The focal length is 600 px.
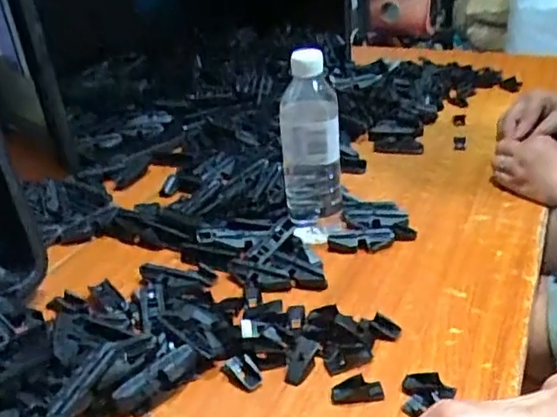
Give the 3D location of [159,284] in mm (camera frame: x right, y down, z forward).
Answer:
(-121, 78, 615)

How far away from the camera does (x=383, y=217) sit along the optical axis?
0.714 meters

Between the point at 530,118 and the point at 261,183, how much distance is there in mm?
424

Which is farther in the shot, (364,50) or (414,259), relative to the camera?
(364,50)

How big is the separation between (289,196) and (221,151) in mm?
218

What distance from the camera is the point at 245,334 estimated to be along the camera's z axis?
1.771 ft

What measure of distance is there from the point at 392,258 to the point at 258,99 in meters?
0.536

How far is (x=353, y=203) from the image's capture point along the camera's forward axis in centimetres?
73.1

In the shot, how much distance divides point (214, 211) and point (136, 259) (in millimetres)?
111

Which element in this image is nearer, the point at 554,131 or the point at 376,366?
the point at 376,366

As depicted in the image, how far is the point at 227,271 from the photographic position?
2.118 feet

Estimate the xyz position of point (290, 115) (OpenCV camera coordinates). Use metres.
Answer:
(0.014, -0.101, 0.650)

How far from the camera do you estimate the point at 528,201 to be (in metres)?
0.749

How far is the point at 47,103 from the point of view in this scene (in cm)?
89.5

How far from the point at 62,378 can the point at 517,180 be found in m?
0.581

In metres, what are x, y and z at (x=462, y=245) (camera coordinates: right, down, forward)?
(0.213, 0.043, 0.676)

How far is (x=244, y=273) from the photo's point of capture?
0.630 metres

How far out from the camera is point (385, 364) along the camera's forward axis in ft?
1.656

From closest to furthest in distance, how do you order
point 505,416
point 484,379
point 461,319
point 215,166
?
point 505,416 < point 484,379 < point 461,319 < point 215,166

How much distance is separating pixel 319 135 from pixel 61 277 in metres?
0.329

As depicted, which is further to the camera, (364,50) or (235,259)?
(364,50)

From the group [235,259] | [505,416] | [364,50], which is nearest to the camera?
[505,416]

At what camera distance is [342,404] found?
1.551ft
